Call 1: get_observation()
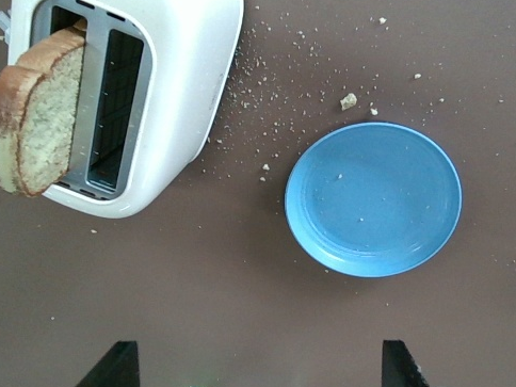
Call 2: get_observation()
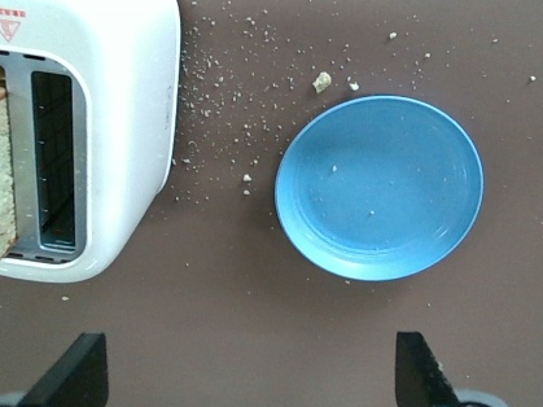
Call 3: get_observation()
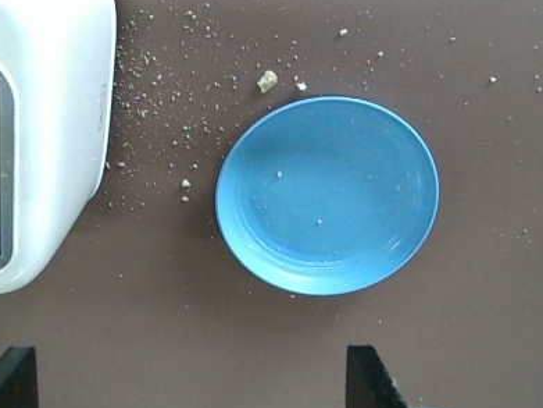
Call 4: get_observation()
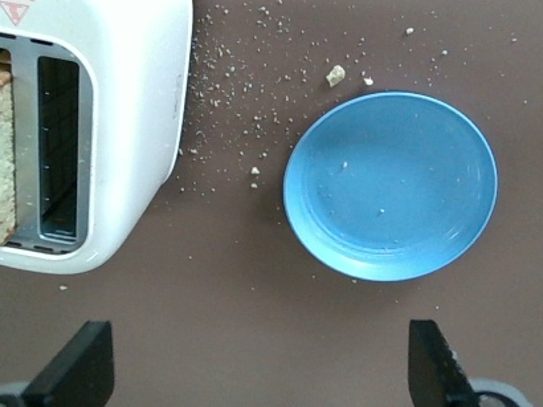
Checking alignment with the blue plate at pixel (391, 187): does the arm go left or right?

right

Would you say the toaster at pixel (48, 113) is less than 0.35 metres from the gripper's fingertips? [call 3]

Yes.

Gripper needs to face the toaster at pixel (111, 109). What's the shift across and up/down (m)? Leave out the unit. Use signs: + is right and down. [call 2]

[-0.098, -0.077]

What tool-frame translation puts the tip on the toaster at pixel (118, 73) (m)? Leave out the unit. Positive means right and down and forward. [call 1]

[-0.125, -0.143, 0.177]

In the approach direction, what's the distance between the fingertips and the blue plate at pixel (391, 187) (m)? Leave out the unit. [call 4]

0.331

